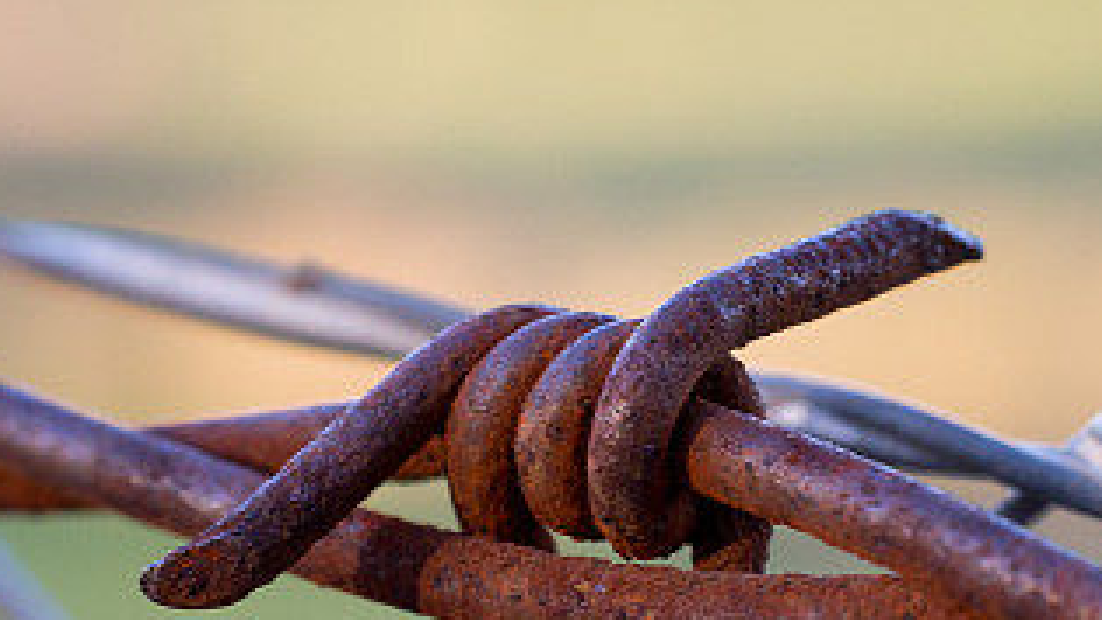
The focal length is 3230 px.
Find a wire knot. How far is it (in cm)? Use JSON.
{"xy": [568, 436], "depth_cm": 9.0}
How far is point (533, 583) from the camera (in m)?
0.093
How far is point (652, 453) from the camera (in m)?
0.089
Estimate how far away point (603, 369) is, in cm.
9.0
